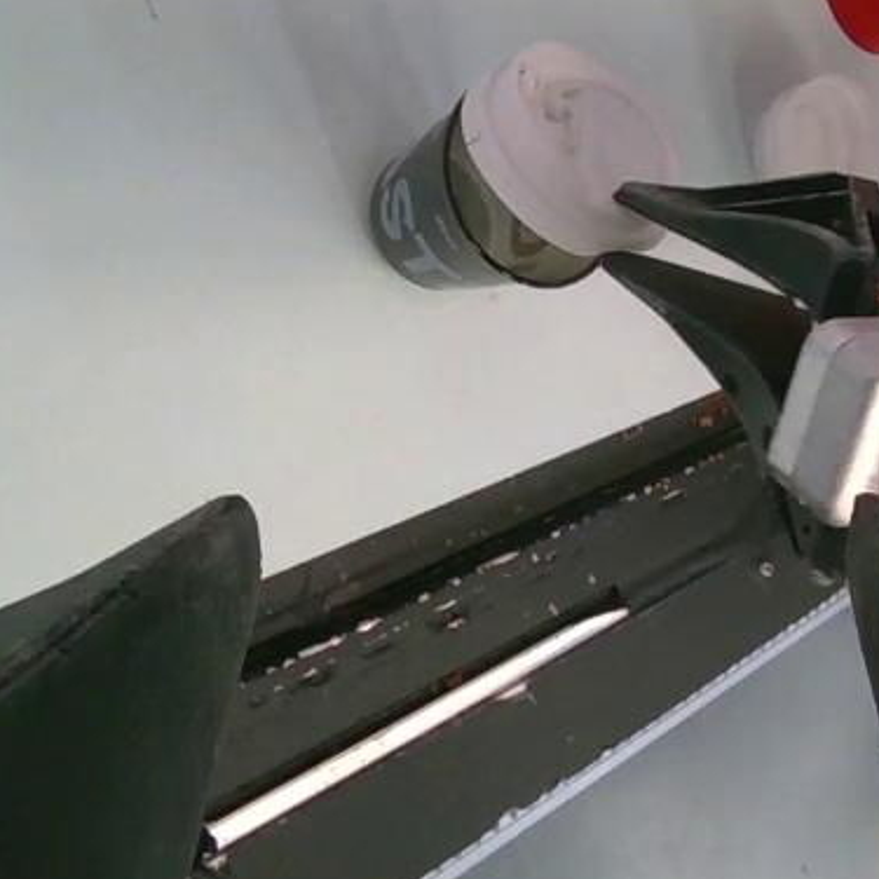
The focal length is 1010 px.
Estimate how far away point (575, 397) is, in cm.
52.8
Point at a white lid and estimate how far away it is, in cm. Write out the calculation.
Pixel: (566, 137)
Endpoints: (493, 73), (659, 238)
Size in the image = sqrt((659 - 493)**2 + (238 - 73)**2) = 234 px
True size ~ 8.2 cm
Distance = focal length * true size / size in the image = 1010 * 8.2 / 234 = 35.4 cm
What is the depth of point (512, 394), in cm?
50.4
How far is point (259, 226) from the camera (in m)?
0.427
